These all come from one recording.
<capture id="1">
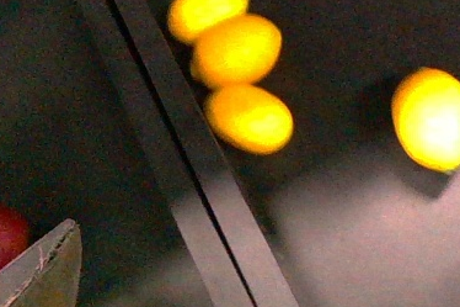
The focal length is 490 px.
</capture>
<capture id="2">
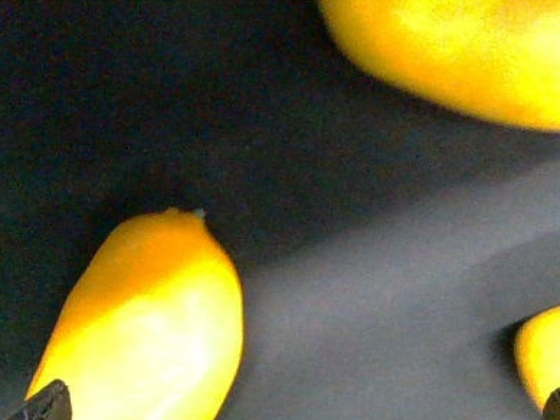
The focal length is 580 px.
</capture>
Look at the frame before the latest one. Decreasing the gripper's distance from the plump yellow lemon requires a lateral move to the right.
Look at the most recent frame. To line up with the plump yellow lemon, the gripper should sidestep left.
